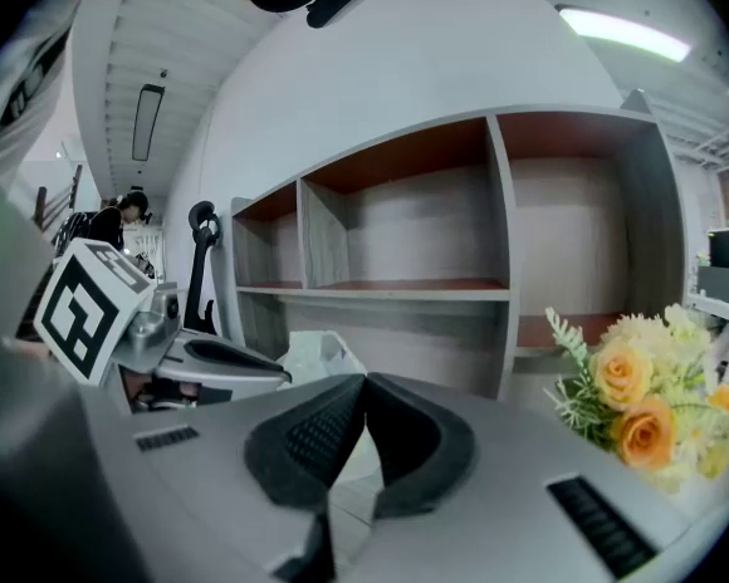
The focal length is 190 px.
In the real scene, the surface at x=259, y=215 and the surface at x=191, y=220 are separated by 16.3 inches, point to point.
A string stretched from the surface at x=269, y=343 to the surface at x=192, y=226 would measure 22.3 inches.
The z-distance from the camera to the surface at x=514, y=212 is 6.1 inches.
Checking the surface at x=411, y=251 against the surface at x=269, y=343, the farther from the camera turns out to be the surface at x=269, y=343.
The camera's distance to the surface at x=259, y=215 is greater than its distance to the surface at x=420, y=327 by 4.7 inches.
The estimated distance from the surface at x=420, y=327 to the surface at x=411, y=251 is 5.8 inches.
